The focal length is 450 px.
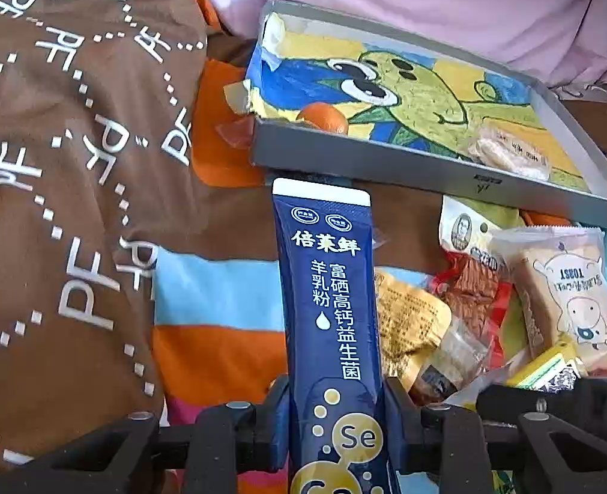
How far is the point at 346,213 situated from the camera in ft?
0.59

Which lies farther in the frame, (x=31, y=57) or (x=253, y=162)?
(x=253, y=162)

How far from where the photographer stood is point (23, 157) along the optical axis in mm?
185

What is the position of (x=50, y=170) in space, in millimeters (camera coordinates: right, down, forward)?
(-121, -38, 189)

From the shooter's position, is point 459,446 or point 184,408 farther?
point 184,408

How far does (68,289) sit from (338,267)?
11.3 centimetres

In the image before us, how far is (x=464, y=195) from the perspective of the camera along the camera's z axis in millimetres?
315

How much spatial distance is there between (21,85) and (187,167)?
11.7cm

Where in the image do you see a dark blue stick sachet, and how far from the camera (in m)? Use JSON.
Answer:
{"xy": [328, 298], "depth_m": 0.153}

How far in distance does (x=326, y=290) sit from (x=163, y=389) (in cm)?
9.3

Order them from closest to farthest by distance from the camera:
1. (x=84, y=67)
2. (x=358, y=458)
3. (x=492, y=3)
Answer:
1. (x=358, y=458)
2. (x=84, y=67)
3. (x=492, y=3)

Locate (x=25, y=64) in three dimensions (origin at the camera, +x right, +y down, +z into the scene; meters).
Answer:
(-0.152, -0.101, 0.197)

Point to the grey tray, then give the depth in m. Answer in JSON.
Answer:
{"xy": [454, 175], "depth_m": 0.296}

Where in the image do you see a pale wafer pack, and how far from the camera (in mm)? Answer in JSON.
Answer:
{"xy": [511, 148], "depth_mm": 348}

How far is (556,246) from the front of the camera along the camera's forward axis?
0.957 ft

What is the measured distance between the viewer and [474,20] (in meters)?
0.48

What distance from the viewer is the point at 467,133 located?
1.287 feet

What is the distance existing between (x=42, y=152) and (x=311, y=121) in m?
0.17

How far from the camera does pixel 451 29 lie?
481 mm

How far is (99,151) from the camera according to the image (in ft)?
0.72
